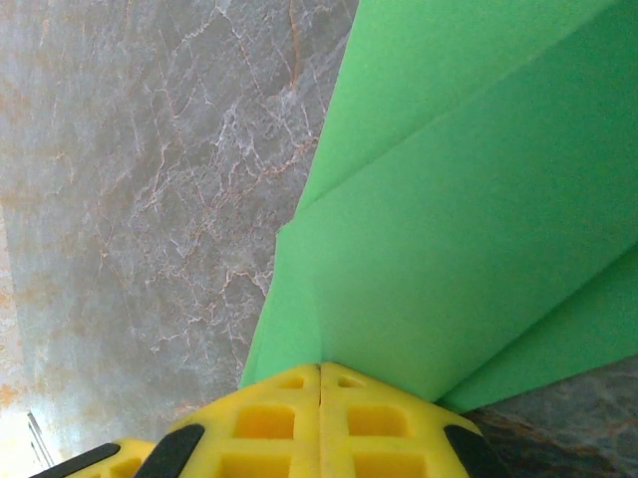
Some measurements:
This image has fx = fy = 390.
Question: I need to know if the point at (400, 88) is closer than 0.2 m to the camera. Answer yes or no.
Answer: yes

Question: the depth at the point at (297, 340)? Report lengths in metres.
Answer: 0.099

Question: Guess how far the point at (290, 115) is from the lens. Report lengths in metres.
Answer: 0.095

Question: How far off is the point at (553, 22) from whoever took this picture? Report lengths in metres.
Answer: 0.053

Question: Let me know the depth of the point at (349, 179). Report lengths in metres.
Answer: 0.081

